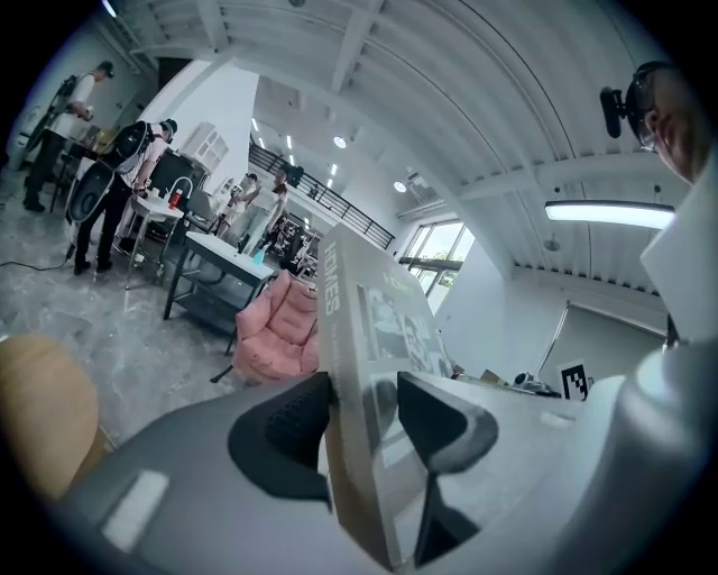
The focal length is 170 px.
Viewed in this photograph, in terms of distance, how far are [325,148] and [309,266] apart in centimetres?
639.1

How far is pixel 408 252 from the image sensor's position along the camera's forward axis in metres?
6.67

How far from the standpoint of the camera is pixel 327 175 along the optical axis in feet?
20.54

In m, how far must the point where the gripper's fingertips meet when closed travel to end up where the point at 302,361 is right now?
1.06

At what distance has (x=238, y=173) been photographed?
3.60 m

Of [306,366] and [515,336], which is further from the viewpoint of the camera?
[515,336]

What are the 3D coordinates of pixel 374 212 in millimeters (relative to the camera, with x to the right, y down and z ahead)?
(557, -3404, 7061)

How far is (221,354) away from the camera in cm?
109.3

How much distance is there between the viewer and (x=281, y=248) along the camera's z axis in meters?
5.42

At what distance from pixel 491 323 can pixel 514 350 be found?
63.3 cm

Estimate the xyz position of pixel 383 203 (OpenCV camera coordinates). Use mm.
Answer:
(963, -3842, 7028)

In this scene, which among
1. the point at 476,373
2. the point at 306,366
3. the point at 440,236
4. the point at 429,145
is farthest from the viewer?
the point at 440,236

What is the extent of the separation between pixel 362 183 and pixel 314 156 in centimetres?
235.9

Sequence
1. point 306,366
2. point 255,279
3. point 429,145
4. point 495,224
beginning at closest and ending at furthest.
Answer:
point 306,366
point 255,279
point 429,145
point 495,224

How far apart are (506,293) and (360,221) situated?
6.07 metres

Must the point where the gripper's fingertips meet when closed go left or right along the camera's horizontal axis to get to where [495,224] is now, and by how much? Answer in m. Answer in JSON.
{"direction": "right", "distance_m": 1.907}

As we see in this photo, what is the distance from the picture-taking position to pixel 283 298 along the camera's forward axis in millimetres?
1343

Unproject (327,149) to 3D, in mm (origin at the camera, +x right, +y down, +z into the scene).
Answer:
(-1442, -5856, 5803)

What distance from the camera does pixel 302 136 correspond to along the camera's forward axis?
539.1 centimetres

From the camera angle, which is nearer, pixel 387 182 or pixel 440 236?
pixel 440 236

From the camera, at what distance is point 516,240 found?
1922 millimetres

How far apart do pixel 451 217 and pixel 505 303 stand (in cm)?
385.8

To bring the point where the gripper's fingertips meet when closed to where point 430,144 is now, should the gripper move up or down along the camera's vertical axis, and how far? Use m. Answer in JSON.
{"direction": "up", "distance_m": 1.688}

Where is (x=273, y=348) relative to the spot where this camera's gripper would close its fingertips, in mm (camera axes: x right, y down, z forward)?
(-612, 350, 935)

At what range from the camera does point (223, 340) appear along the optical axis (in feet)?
4.05

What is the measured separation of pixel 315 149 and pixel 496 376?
900.6 cm
